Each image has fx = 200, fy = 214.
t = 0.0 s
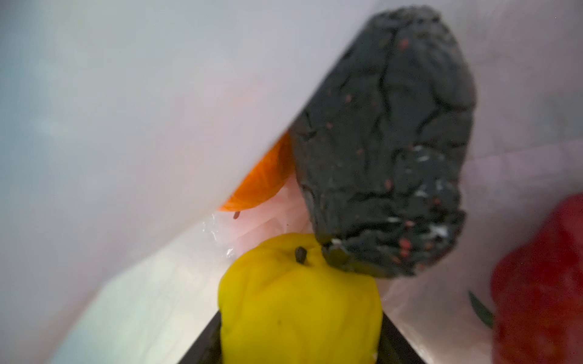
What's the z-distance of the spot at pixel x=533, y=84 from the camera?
~7.2 cm
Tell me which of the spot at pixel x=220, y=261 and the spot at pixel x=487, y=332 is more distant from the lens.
the spot at pixel x=220, y=261
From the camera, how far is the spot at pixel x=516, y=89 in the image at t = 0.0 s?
~7.5 cm
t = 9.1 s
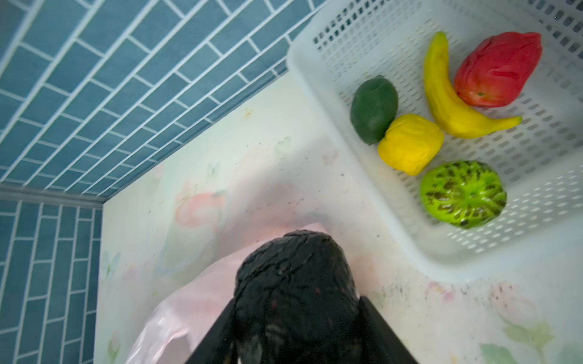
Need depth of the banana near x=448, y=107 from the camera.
~25.9 cm
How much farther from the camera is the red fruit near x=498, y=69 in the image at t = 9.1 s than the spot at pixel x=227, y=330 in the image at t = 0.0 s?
15.2 cm
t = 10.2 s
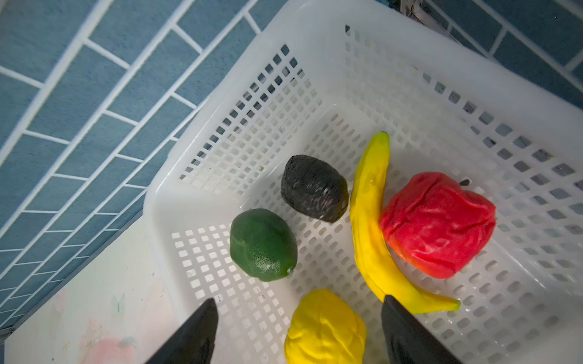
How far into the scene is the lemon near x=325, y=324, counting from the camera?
~16.4 cm
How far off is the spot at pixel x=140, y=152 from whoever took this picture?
~30.1 cm
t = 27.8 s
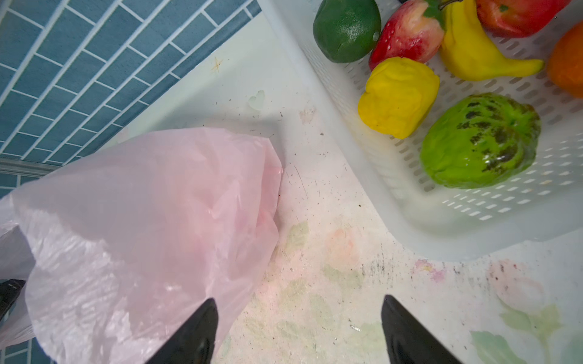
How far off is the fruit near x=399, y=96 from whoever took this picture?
~18.4 cm
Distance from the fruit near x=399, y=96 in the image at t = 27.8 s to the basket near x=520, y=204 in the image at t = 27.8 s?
~11.3 cm
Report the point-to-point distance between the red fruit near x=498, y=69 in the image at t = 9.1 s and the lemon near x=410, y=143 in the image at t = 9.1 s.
~10.9 cm
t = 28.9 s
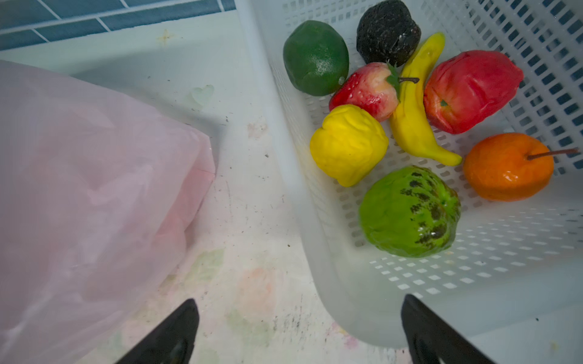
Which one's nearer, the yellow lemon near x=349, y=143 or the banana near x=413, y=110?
the yellow lemon
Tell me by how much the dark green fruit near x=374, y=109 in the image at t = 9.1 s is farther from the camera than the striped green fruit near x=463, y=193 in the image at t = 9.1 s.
~6.6 cm
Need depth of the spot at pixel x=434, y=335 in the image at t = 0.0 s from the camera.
~9.3 cm
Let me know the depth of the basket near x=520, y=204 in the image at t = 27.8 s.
~12.6 cm
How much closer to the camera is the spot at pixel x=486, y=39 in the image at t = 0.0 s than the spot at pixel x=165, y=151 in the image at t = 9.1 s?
52.8 cm
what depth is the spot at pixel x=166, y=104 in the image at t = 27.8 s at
~46.1 cm
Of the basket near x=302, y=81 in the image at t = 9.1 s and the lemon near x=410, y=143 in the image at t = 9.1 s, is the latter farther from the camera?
no
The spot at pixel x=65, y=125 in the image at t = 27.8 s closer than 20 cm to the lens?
no
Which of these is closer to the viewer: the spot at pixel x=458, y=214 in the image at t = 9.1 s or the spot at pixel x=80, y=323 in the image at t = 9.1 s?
the spot at pixel x=458, y=214 in the image at t = 9.1 s
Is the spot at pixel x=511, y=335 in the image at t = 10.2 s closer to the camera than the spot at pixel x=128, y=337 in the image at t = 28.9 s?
yes
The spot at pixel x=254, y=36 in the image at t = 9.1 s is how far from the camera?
~38.7 cm
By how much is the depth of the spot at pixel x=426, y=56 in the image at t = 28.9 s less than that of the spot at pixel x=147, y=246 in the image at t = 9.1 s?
32.5 cm
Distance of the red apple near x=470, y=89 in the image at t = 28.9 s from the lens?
~18.4 cm
